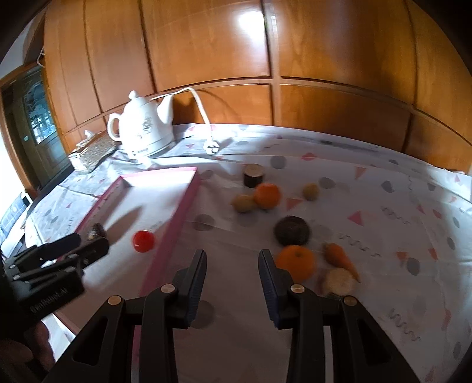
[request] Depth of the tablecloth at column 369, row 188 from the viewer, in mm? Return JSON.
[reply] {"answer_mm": 262}
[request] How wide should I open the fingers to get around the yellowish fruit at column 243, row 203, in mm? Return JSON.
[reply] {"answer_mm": 29}
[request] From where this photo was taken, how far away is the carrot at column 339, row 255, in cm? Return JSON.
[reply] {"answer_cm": 17.2}
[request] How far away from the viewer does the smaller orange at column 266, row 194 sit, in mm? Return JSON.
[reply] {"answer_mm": 241}
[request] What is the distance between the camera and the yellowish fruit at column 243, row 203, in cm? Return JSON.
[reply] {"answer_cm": 24.7}
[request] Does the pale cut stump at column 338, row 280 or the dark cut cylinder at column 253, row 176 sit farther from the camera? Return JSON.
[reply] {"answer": "dark cut cylinder"}
